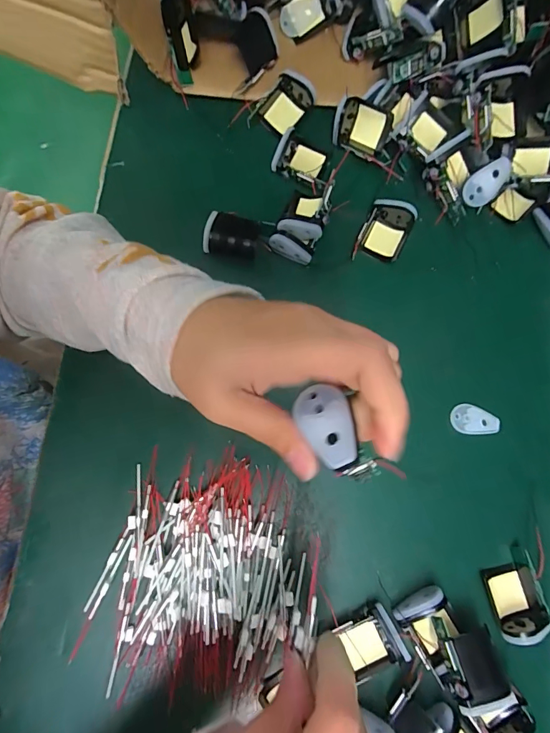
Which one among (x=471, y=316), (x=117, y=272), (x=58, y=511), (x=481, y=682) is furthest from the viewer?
(x=471, y=316)

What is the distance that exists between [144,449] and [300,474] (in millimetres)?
164

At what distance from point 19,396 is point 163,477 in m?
0.117

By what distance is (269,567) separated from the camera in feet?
0.877

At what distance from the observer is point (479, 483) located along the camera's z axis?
0.959 ft

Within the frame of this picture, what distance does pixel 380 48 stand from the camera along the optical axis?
343 mm

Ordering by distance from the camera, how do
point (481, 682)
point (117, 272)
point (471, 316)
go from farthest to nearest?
1. point (471, 316)
2. point (481, 682)
3. point (117, 272)

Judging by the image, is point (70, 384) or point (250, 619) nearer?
point (250, 619)

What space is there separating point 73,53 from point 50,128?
1335 mm

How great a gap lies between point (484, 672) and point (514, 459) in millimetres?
143

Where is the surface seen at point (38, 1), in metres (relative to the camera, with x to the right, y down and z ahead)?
(-0.186, -0.283, 0.319)

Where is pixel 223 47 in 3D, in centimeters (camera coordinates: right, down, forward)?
(-4.6, -27.5, 35.8)

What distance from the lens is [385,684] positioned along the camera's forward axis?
249 mm

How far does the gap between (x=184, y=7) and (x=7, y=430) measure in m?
0.355

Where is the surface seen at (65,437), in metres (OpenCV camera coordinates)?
(-0.158, 0.055, 0.286)

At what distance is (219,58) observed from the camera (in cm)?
36.2

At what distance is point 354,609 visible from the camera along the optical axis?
26.4 centimetres

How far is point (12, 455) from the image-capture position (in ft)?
0.880

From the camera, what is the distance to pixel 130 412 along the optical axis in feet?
0.951

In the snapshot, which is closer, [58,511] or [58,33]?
[58,511]

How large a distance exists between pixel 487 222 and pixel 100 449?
36.1cm

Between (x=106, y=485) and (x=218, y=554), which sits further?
(x=106, y=485)

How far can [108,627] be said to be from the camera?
0.824ft
